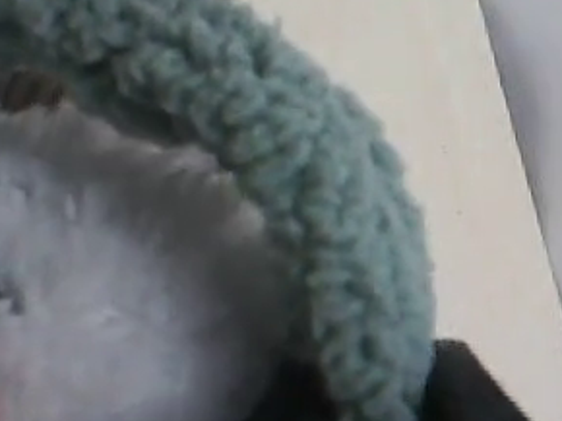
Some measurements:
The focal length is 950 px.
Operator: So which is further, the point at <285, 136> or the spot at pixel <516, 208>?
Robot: spot at pixel <516, 208>
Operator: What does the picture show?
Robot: It shows a blurry close-up of a curved green-blue yarn item with a fuzzy whitish area inside its curve, over a pale surface.
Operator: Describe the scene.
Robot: A thick, curved band of green-blue knitted or crocheted yarn arcs across the view, with a fuzzy white or grey area inside the curve. Behind it is a pale cream surface, with a light grey area at the upper right. Dark shapes, probably parts of the gripper, show at the bottom edge, and the image is blurry.
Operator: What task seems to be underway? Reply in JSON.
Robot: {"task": "possibly grasping or handling a soft yarn item", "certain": false}
